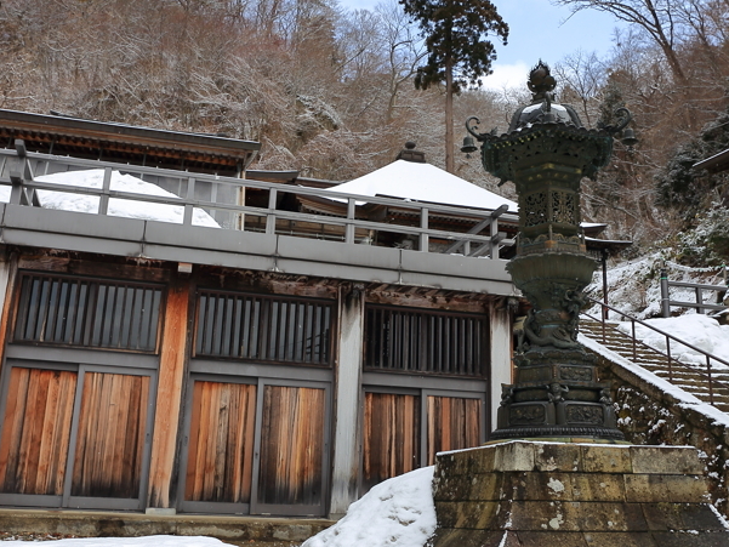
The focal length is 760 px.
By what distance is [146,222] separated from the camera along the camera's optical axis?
10973mm

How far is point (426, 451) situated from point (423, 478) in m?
2.56

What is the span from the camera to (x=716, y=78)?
30830 mm

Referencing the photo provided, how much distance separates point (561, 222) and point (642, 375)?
4555 millimetres

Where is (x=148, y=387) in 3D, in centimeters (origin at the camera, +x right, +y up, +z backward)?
(-310, -163, -1118)

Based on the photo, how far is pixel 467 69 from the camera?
1288 inches

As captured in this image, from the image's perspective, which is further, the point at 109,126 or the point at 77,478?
the point at 109,126

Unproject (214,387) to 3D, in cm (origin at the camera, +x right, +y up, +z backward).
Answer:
(-222, -168, -1143)

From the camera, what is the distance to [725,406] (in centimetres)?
1160

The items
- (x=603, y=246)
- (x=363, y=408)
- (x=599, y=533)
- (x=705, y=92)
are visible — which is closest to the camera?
(x=599, y=533)

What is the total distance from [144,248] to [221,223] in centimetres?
830

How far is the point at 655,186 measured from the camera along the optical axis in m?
31.0

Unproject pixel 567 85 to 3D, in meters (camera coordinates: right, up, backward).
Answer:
(10.75, 9.98, -39.35)

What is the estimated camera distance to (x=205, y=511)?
11.0 meters

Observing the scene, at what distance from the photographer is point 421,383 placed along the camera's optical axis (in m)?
12.3

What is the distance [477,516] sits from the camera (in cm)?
786

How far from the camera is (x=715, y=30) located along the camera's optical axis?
3407cm

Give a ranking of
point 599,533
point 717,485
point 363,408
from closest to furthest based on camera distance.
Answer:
1. point 599,533
2. point 717,485
3. point 363,408

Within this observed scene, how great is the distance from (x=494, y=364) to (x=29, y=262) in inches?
287

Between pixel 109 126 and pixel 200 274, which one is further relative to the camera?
pixel 109 126

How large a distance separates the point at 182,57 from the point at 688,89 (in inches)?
887

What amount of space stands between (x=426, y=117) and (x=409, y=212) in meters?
19.1

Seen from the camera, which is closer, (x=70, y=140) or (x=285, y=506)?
(x=285, y=506)
